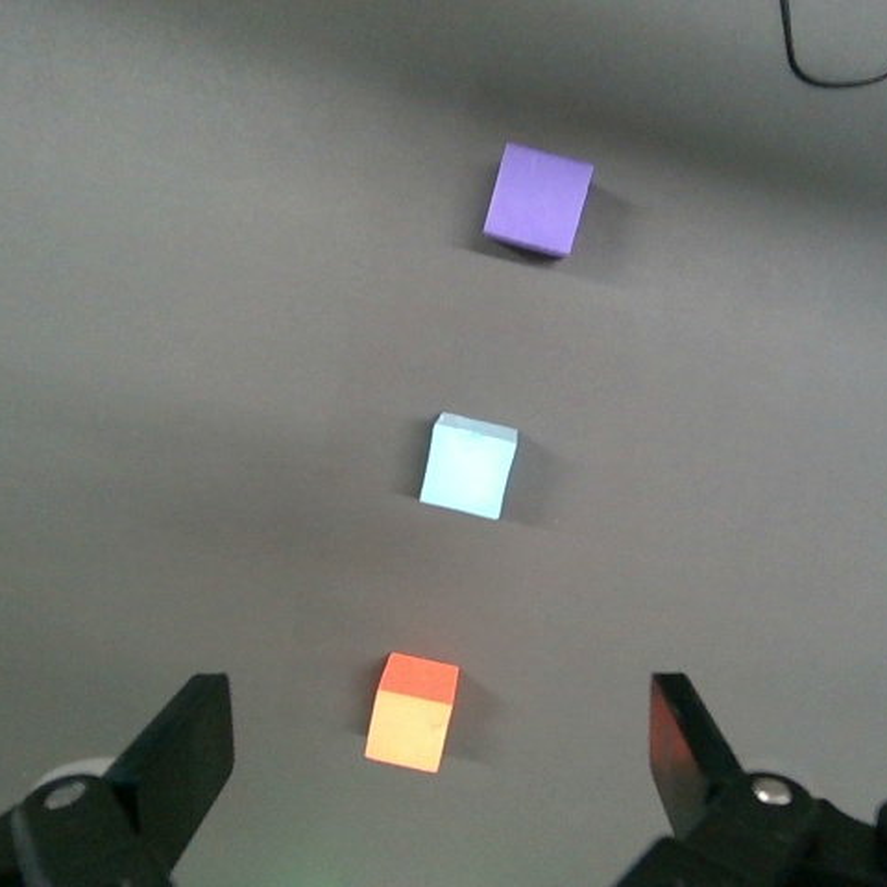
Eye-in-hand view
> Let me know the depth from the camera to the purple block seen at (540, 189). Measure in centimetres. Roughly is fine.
Maybe 48 cm.
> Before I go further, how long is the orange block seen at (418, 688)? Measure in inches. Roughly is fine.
My estimate is 3 in.
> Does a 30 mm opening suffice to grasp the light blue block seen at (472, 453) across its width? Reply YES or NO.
NO
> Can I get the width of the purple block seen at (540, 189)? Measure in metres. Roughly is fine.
Looks like 0.06 m.
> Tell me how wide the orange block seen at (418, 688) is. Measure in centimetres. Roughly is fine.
I'd say 6 cm.
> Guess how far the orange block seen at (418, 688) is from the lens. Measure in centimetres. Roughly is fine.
That's 57 cm.
